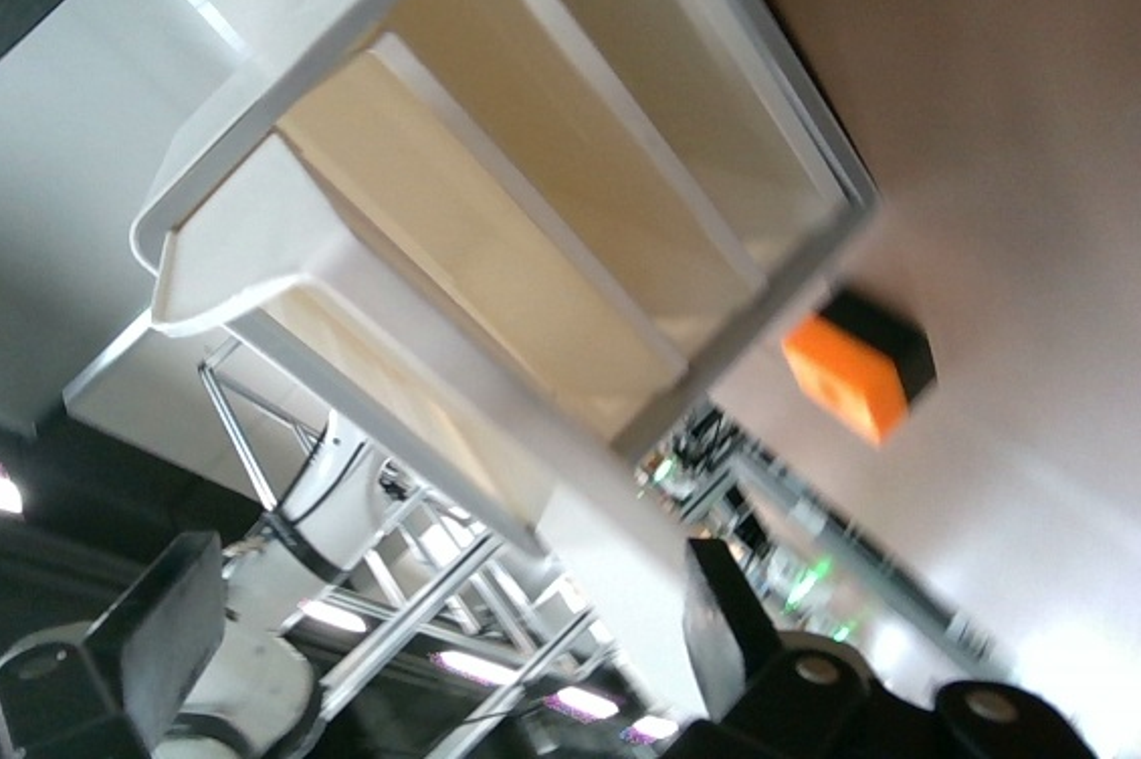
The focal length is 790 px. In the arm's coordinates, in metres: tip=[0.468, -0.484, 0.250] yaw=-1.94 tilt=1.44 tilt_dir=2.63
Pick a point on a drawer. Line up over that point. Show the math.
Drawer: pixel (513, 212)
Where the gripper would land: above the image
Offset right in the image ~ -0.076 m
Offset up in the image ~ -0.211 m
Image right, in the arm's axes = (cos(yaw), sin(yaw)) = (cos(-1.94), sin(-1.94)) = (-0.361, -0.933)
Image up, in the arm's axes = (-sin(yaw), cos(yaw)) = (0.933, -0.361)
Move = offset right * image right + offset up * image up = -0.076 * (-0.361, -0.933) + (-0.211) * (0.933, -0.361) = (-0.169, 0.147) m
Target = tip + move = (0.468, -0.484) + (-0.169, 0.147) = (0.299, -0.337) m
Length of the move = sqrt((-0.169)**2 + 0.147**2) = 0.224 m
Lined up before moving (within 0.02 m)? 0.224 >= 0.02, so no
